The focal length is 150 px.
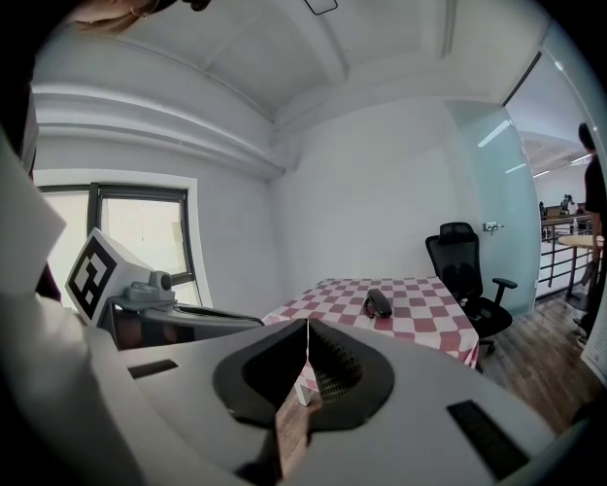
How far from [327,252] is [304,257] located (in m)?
0.318

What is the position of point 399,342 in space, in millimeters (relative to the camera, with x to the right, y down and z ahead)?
(49, 52, 58)

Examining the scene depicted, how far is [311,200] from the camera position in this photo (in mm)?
1712

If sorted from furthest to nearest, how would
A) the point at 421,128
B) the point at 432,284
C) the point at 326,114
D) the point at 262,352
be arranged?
the point at 326,114, the point at 421,128, the point at 432,284, the point at 262,352

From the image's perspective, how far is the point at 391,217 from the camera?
1.305 meters

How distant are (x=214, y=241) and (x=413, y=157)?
6.895 feet

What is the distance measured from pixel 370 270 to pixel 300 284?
90.2cm

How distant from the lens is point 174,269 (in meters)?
1.182

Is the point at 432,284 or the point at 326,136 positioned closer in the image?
the point at 432,284

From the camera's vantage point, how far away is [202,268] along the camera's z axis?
1181mm

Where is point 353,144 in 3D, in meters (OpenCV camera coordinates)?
(0.539, -1.092, 1.400)

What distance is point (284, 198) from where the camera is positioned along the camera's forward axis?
1.901 meters

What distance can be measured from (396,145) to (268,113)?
6.636ft

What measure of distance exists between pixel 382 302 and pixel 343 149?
161.1cm

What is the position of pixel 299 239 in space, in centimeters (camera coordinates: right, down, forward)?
(-4.9, -4.2, 183.8)

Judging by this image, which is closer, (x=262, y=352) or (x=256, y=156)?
(x=262, y=352)

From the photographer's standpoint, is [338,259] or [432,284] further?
[338,259]

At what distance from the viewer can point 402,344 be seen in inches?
2.20

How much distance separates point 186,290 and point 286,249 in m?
1.263

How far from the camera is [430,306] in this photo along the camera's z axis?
44.6 cm

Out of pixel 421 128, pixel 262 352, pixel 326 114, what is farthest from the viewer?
pixel 326 114

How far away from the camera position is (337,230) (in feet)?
5.221

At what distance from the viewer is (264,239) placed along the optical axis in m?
1.869
